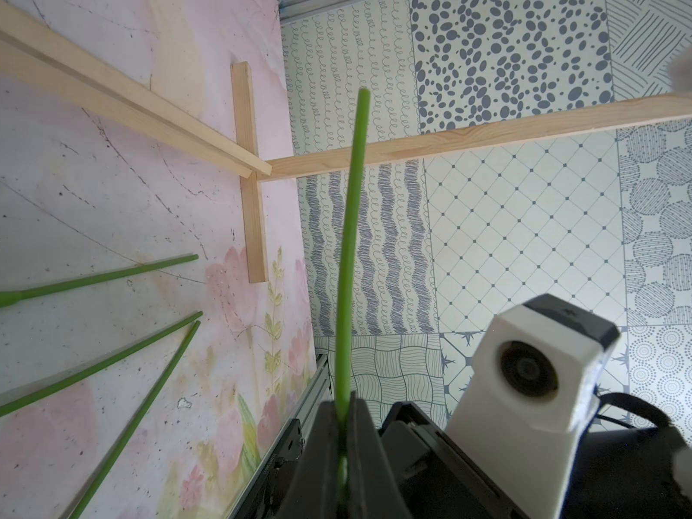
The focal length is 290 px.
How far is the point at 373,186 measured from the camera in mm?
637

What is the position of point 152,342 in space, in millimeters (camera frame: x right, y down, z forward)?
(-156, 62, 233)

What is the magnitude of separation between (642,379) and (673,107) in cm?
51.3

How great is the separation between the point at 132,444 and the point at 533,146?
0.707 m

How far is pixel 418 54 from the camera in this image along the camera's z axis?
59.4cm

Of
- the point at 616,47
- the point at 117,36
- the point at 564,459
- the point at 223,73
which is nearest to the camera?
the point at 564,459

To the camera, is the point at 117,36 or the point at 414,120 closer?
the point at 117,36

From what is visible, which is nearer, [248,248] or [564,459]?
[564,459]

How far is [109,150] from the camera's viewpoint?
20.9 cm

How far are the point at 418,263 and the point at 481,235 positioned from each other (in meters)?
0.136

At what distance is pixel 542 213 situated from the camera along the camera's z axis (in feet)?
1.872

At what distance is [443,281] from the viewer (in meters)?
0.625

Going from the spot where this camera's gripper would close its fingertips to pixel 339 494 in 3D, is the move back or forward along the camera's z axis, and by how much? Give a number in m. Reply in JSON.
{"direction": "back", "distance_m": 0.023}

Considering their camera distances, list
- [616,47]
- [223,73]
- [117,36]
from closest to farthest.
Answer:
[117,36], [223,73], [616,47]

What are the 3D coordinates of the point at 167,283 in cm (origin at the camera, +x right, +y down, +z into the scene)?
(-15.6, 2.0, 25.2)

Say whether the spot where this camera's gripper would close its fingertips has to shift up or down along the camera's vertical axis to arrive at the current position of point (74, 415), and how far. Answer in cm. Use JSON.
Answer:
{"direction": "down", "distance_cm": 4.1}

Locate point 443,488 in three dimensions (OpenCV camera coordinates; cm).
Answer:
(4.2, 9.3, 12.9)

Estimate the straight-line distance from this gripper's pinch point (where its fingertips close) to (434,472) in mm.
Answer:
69

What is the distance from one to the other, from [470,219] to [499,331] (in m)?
0.538

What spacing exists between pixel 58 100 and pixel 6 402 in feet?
0.546

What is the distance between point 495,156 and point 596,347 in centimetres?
56.9

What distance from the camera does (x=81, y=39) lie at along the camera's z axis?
0.194 meters

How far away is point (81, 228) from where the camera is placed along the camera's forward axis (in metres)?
0.187

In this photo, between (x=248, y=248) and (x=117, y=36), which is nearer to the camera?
(x=117, y=36)

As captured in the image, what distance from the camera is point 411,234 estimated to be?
63.0cm

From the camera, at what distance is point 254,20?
459 millimetres

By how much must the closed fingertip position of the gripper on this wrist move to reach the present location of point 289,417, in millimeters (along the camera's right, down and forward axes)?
(-90, 189, 377)
